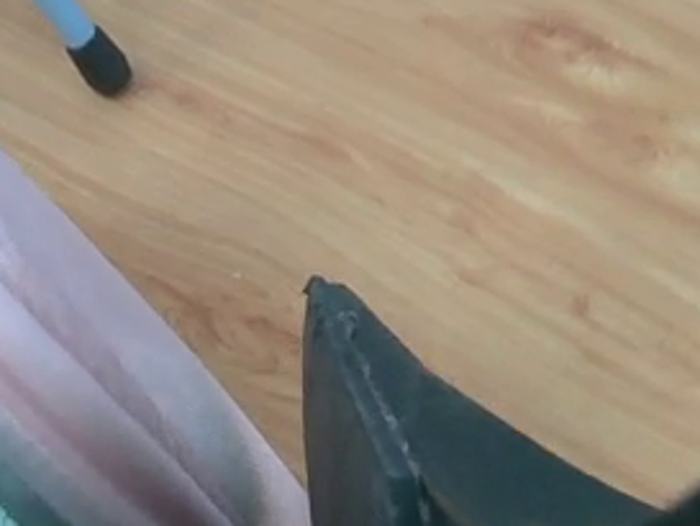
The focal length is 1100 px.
estimated depth of the spot at pixel (657, 96) - 46 cm
the spot at pixel (339, 501) range from camera - 10 cm
the spot at pixel (406, 363) camera range - 12 cm
distance camera to the spot at pixel (329, 65) - 46 cm
